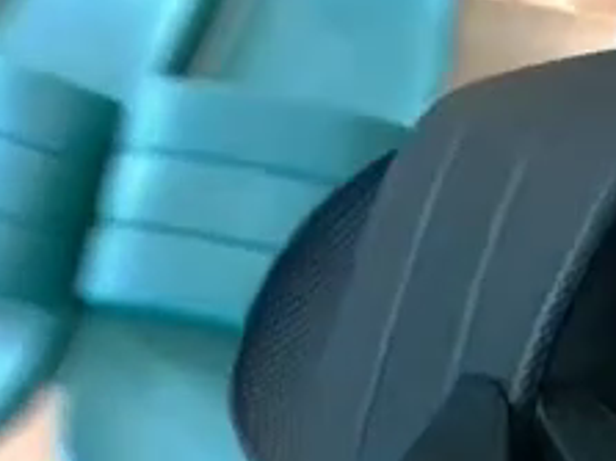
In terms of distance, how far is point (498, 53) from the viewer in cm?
35.9

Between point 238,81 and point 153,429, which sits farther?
point 238,81

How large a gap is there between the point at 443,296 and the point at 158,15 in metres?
0.274

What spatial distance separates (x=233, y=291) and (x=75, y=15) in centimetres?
16.0

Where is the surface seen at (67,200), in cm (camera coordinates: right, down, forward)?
(-7.5, -0.9, 30.3)

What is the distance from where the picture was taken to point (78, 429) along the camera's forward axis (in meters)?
0.291

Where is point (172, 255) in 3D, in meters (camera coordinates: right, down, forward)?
(-0.040, 0.008, 0.281)

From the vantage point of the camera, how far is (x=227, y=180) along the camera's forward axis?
0.282 m

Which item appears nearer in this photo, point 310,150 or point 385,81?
point 310,150

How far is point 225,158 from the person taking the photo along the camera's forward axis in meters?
0.282

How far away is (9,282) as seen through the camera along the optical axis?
29.9 centimetres

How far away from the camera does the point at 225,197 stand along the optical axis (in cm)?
28.1

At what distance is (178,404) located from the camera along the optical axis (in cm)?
29.1

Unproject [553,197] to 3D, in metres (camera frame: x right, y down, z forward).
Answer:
(0.030, -0.004, 0.106)

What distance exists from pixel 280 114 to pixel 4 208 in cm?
9.2

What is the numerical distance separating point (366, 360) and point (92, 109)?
0.195 m

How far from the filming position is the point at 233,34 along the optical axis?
35.1cm

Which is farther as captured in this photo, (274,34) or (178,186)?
(274,34)

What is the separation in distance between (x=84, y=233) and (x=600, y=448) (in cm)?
25.0

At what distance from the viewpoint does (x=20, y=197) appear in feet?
0.977

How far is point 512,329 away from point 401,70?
24.4 centimetres
